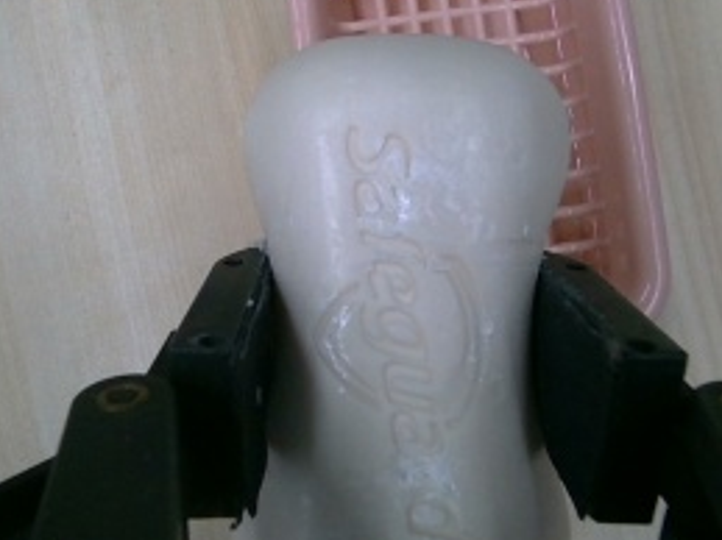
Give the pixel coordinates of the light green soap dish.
No light green soap dish visible
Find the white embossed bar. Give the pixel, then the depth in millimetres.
(411, 318), 68mm
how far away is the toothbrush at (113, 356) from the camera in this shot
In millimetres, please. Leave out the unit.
No toothbrush in this image
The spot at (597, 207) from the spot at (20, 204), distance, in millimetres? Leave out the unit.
167
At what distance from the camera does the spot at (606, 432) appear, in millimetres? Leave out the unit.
66
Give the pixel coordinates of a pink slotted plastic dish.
(584, 40)
